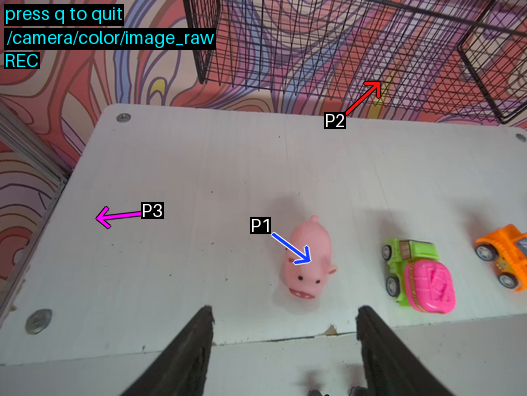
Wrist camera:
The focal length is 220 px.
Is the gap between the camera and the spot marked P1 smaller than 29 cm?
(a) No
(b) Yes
b
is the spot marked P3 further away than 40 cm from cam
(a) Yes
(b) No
b
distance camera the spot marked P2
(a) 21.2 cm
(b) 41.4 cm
b
